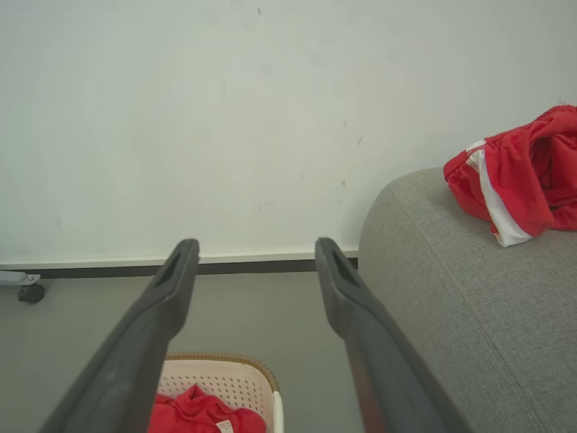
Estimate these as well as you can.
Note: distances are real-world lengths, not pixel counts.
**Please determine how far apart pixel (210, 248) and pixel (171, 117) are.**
Roughly 0.334 meters in a straight line.

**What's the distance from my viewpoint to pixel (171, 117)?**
Approximately 0.601 meters.

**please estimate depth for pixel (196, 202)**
Close to 0.696 meters.

